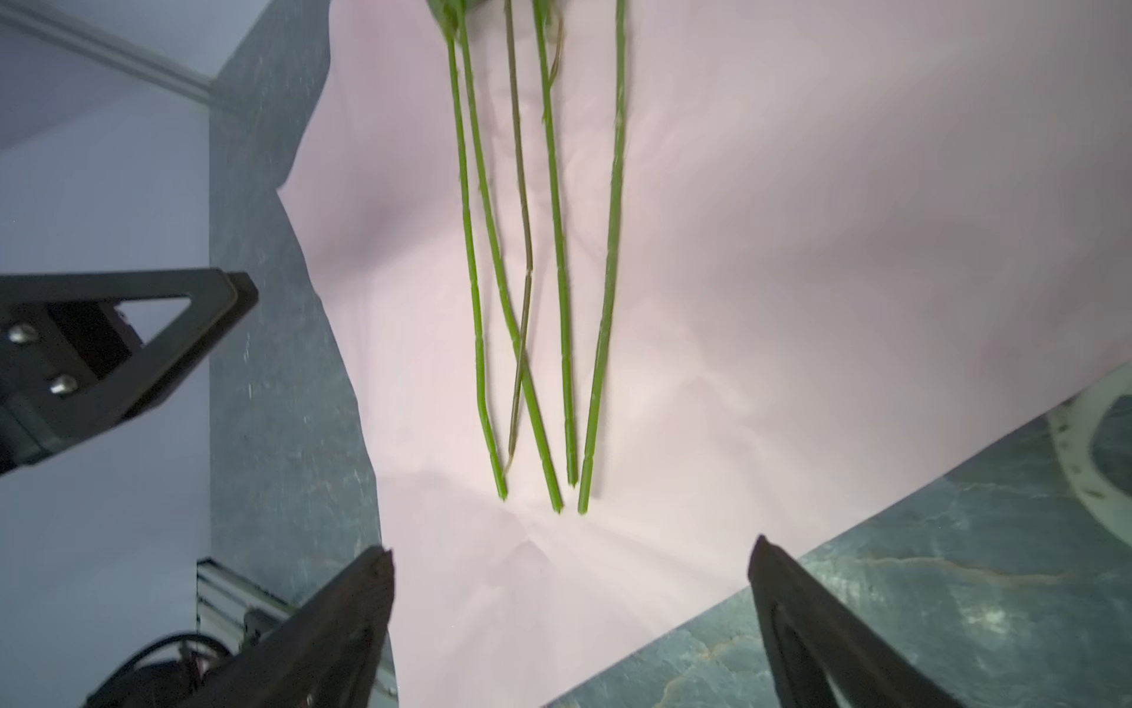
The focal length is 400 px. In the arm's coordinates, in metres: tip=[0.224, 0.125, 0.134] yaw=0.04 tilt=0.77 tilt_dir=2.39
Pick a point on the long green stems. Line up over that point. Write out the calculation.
Long green stems: pixel (560, 253)
Where the gripper would land: (705, 461)
Gap right in the image: about -0.082 m
Gap up in the image: about 0.106 m
Image right, in the arm's axes = (cos(yaw), sin(yaw)) = (cos(0.04), sin(0.04)) = (0.999, 0.040)
Image up, in the arm's axes = (-sin(yaw), cos(yaw)) = (-0.040, 0.999)
Move = gap right * image right + gap up * image up = -0.082 * (0.999, 0.040) + 0.106 * (-0.040, 0.999) = (-0.086, 0.103) m
Goal = tip + move = (0.224, 0.125) + (-0.086, 0.103) = (0.138, 0.228) m
Length of the move = sqrt((-0.086)^2 + 0.103^2) = 0.134 m
Lined up to begin with (within 0.02 m)? 0.134 >= 0.02, so no
